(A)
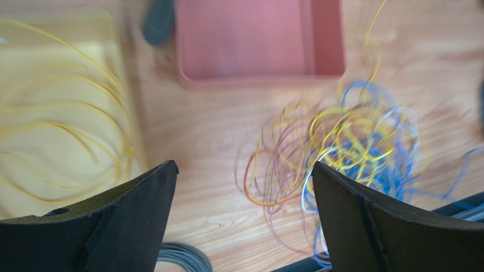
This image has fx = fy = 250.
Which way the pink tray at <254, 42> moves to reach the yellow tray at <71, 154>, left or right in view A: left.
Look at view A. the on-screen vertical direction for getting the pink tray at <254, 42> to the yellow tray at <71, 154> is down
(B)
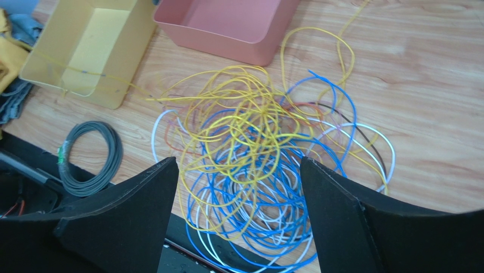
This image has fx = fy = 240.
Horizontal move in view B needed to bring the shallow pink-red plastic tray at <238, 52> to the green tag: left.
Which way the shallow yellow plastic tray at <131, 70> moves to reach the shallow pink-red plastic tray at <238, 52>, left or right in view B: right.
